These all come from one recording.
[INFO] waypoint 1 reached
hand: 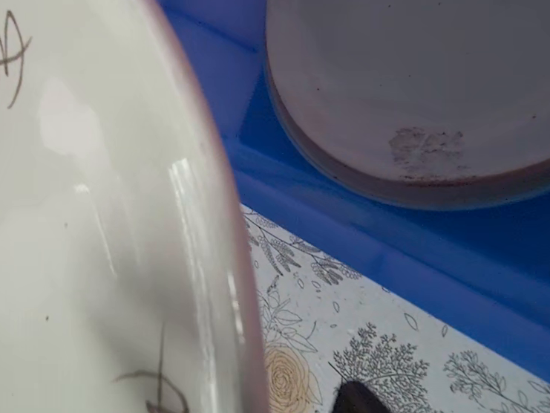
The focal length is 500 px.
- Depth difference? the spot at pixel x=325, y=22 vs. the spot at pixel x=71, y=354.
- about 0.159 metres
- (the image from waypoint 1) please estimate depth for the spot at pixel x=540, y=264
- about 0.242 metres
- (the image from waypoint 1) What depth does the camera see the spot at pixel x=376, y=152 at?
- about 0.253 metres
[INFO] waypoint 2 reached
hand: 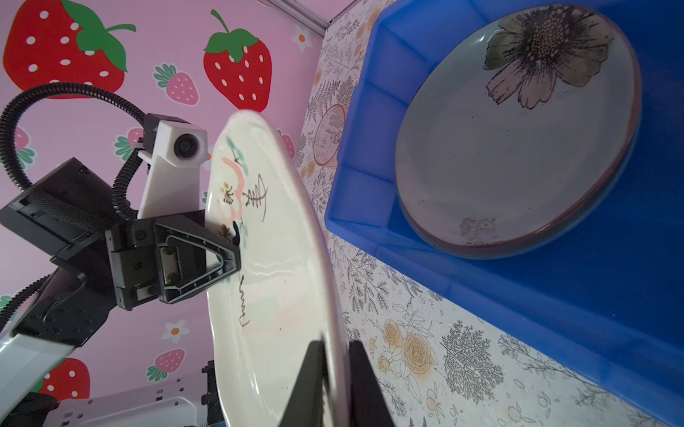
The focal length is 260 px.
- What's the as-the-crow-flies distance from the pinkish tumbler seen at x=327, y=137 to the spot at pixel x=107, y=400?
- about 0.546 metres
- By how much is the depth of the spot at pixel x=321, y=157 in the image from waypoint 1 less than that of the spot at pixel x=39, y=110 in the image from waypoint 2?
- 0.210 metres
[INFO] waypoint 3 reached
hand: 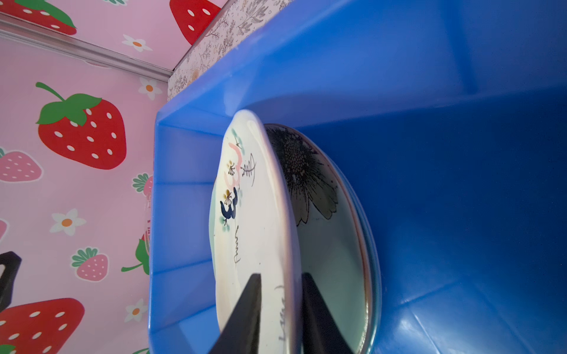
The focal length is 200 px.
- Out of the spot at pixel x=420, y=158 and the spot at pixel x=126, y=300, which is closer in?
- the spot at pixel x=420, y=158
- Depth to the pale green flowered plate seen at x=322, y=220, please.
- about 0.120 metres
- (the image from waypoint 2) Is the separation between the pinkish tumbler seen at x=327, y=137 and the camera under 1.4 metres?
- yes
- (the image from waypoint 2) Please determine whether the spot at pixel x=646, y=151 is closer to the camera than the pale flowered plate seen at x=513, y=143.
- yes
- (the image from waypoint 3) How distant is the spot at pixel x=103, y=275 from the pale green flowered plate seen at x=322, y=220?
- about 0.720 metres
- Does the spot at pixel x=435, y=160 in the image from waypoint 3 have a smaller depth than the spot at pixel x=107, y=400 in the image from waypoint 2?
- yes
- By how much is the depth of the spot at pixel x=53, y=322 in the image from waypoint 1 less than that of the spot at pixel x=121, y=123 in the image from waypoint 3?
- 0.441 metres
